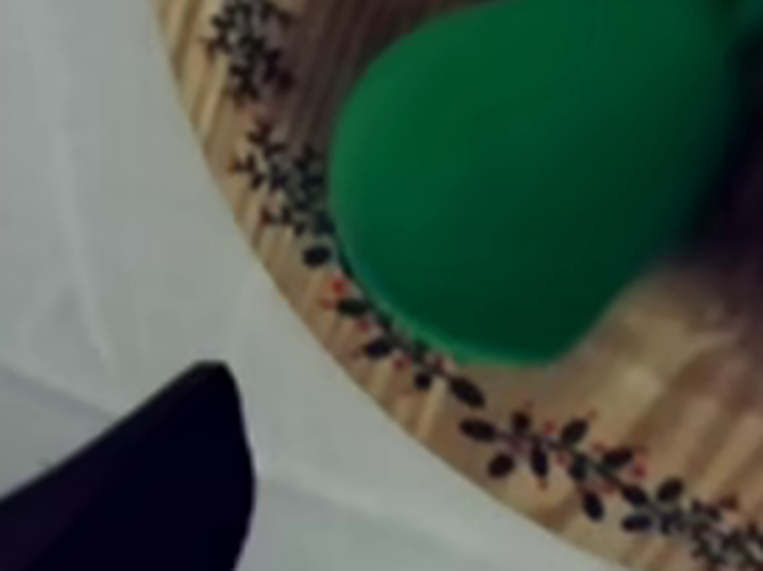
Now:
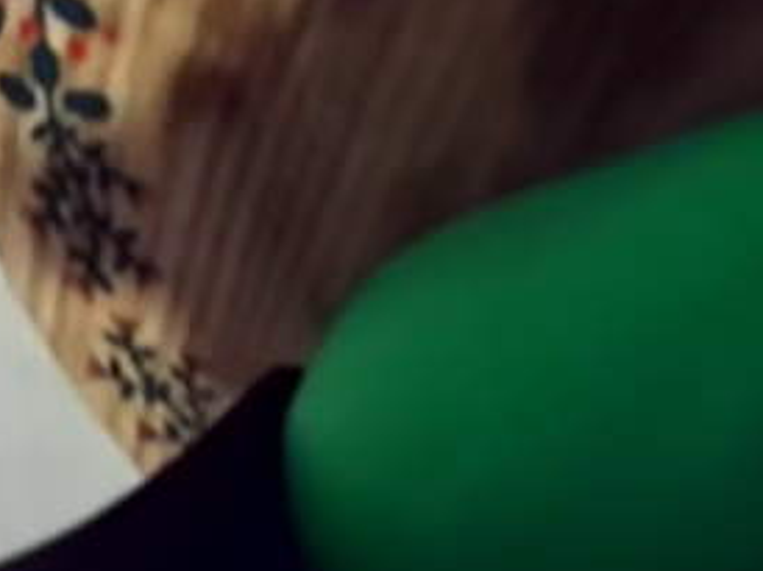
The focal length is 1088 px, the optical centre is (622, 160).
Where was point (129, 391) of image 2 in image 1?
[258, 181]
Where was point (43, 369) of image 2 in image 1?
[185, 189]
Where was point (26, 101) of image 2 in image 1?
out of view
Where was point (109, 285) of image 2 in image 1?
[256, 94]
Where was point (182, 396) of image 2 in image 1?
[297, 182]
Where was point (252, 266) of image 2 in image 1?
[358, 74]
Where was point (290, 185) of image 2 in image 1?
[391, 14]
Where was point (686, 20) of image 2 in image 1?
out of view
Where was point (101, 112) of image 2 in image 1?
out of view
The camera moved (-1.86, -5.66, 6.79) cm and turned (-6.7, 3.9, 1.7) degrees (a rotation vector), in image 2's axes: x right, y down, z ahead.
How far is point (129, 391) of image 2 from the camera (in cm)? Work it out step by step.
Match in image 1: (258, 181)
Lens distortion: too large to triangulate
Estimated depth: about 15.6 cm
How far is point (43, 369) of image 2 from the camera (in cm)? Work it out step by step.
Match in image 1: (185, 189)
Lens distortion: too large to triangulate
Estimated depth: about 17.6 cm
